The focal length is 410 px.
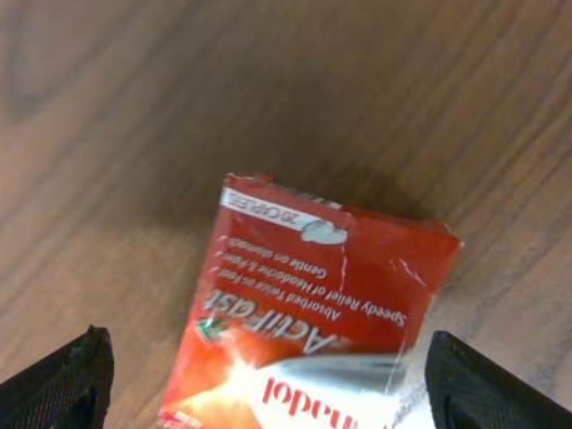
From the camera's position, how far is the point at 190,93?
6.30 inches

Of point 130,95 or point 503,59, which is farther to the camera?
point 130,95

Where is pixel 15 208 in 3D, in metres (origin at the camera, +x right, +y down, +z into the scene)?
(-0.124, -0.003, 0.180)

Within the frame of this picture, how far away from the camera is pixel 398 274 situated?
0.11 metres

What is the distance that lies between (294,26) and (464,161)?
7.8cm

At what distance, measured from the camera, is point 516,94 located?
0.13 metres

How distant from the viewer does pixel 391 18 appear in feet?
0.47

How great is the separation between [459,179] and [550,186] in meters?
0.03

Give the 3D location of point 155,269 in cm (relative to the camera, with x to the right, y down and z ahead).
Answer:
(-5.4, 2.3, 16.5)

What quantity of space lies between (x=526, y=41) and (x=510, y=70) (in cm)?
1.0

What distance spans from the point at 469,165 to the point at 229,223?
82 millimetres

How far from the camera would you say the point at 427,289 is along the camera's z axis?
11.0 centimetres

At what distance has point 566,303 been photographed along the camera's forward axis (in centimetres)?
13.2

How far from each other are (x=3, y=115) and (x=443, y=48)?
0.621 ft

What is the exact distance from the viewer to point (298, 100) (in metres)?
0.15

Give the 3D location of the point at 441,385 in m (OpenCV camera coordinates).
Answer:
(0.034, 0.037, 0.090)

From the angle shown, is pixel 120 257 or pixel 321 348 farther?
pixel 120 257

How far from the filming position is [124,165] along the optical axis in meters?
0.17

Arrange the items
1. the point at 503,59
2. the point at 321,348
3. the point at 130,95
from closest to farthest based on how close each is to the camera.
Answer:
1. the point at 321,348
2. the point at 503,59
3. the point at 130,95

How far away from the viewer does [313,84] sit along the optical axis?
0.15m

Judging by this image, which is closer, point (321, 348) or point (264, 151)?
point (321, 348)

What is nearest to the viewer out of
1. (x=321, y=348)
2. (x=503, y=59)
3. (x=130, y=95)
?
(x=321, y=348)
